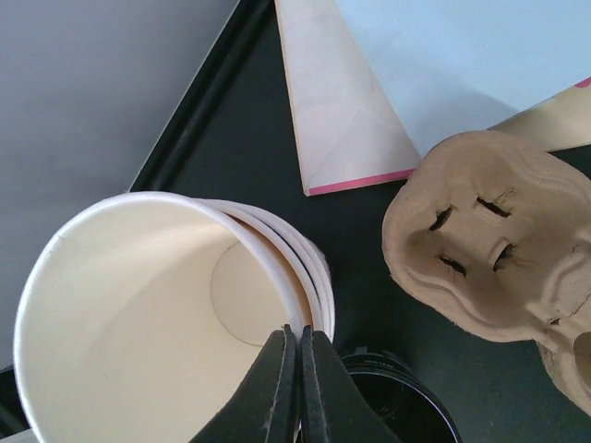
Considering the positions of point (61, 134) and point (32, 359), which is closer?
point (32, 359)

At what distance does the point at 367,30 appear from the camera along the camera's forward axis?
0.258 metres

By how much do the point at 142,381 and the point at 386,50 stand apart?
0.250m

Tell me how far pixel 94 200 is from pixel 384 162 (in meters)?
0.267

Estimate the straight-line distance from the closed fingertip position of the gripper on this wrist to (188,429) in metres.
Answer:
0.077

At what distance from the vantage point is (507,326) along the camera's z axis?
19.2 cm

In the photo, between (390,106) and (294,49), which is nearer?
(390,106)

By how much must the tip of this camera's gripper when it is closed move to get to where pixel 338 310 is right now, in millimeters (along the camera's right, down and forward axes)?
(31, 33, 183)

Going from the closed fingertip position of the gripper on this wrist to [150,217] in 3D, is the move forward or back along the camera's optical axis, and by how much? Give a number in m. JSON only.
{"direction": "forward", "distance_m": 0.021}

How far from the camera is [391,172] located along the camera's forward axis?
26.2 cm

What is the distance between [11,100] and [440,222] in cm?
29.4

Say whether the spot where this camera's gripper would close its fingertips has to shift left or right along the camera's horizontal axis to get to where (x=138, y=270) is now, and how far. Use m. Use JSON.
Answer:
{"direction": "left", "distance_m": 0.064}

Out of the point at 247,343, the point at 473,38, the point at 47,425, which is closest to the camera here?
the point at 47,425

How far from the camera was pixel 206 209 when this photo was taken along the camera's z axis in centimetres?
9.7

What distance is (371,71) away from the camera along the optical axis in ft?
0.849

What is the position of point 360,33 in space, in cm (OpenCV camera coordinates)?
(4.6, -13.7, 26.0)

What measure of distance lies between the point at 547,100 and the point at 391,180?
11.0 centimetres

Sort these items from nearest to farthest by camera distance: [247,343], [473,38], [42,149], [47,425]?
[47,425] < [247,343] < [473,38] < [42,149]

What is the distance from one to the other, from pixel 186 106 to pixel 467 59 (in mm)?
250

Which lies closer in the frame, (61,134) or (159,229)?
(159,229)

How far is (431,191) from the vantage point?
0.688 feet

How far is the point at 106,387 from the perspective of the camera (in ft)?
0.424

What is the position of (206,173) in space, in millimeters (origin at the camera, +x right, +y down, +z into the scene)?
(-78, -44, 315)

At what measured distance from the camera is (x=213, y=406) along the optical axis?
151 mm

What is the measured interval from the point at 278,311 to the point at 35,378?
9.6 cm

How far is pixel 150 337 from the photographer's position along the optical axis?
150mm

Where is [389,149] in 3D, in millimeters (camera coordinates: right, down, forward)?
(67, -54, 263)
